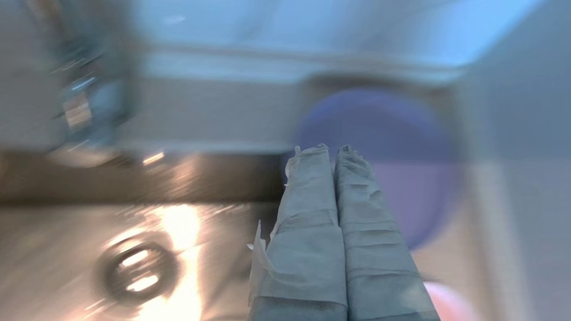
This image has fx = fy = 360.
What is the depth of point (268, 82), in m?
0.430
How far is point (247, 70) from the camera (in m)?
0.408
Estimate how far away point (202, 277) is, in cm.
57.6
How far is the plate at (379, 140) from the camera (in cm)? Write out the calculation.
True size ≈ 20.1 cm
Opposite edges: (331, 95), (452, 208)
Size in the image = √((452 − 331)² + (208 − 95)²) = 166 px
Distance = focal length × true size ÷ size in the image = 360 × 20.1 ÷ 166 = 43.6 cm
